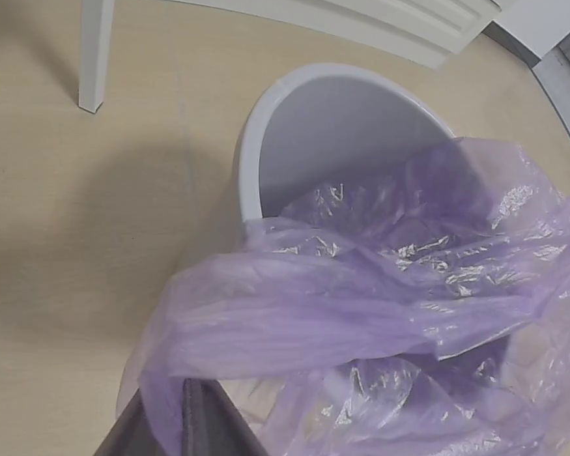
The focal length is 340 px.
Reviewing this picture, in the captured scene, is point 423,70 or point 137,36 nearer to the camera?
point 137,36

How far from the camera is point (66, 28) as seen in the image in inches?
15.25

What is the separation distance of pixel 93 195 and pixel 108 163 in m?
0.047

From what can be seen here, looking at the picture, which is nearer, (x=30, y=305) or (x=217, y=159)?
(x=30, y=305)

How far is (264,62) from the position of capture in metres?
0.567

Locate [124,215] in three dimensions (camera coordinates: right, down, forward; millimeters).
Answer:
(-176, -13, 345)

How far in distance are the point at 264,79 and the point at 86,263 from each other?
1.371 ft

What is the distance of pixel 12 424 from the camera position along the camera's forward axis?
21.7 centimetres

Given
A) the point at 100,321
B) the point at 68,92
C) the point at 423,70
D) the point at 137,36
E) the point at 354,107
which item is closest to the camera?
the point at 354,107

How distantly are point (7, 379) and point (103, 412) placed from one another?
0.097m

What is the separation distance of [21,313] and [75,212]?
0.124 metres

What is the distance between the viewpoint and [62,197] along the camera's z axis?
1.025ft

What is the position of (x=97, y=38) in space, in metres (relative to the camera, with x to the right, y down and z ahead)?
(-0.177, -0.192, 0.269)

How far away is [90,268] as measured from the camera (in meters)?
0.305

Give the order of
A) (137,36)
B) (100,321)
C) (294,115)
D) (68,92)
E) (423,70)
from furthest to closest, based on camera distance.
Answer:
(423,70) > (137,36) > (68,92) > (100,321) > (294,115)

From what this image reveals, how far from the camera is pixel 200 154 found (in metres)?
0.427

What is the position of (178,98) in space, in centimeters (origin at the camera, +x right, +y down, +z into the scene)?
(-14.5, -18.5, 44.2)

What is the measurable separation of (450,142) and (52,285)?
1.220ft

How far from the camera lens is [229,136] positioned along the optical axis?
0.462 meters

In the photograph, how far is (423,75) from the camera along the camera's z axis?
89.3cm

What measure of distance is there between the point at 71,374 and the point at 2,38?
472 millimetres

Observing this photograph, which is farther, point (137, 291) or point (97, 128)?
point (97, 128)

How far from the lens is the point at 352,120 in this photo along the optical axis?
0.870 feet
